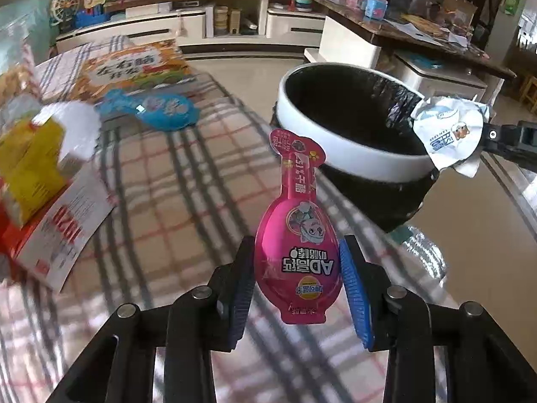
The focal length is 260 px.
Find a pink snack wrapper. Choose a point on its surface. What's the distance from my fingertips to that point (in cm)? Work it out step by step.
Where the fingertips would meet: pixel (299, 245), depth ≈ 13.1 cm
Pink snack wrapper: pixel (298, 247), depth ≈ 10.2 cm
Forward = object depth − fingertip depth = 10.2 − 13.1 = -2.9 cm
Right of the fingertips ≈ -0.1 cm
Down from the fingertips ≈ -0.7 cm
Total distance = √(forward² + right² + down²) = √((-2.9)² + (-0.1)² + (-0.7)²) = 3.0 cm
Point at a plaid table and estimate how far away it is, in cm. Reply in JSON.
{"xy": [177, 208], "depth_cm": 16.4}
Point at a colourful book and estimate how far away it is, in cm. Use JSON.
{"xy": [134, 72], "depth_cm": 25.6}
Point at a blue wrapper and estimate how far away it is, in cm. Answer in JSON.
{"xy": [155, 110], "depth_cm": 21.2}
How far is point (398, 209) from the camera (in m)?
0.239
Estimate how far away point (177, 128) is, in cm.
21.9
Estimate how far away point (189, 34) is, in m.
1.370
